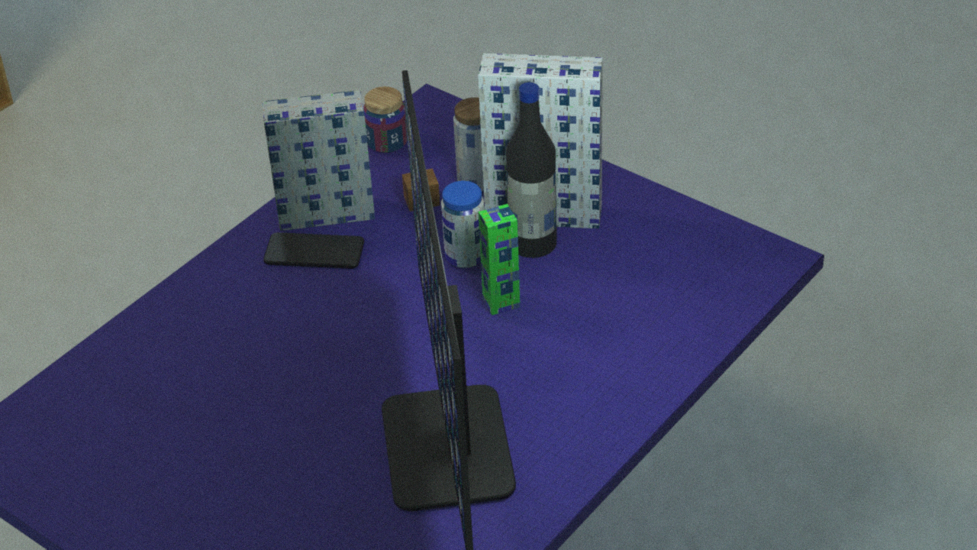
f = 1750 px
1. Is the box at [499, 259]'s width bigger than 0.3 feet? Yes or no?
no
